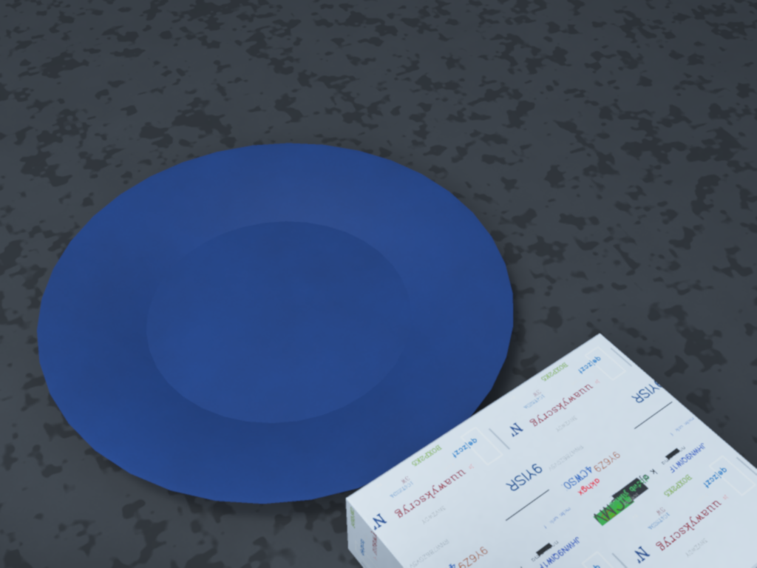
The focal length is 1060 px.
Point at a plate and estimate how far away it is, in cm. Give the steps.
Location: (274, 322)
Endpoints: (38, 342), (512, 303)
Span in pixels = sqrt((512 - 38)^2 + (342 - 303)^2) = 476 px
Actual span: about 20.1 cm
Depth = focal length * actual span / span in pixels = 1060 * 20.1 / 476 = 44.8 cm
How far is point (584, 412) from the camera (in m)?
0.39
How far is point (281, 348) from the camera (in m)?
0.45
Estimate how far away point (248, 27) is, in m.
0.62
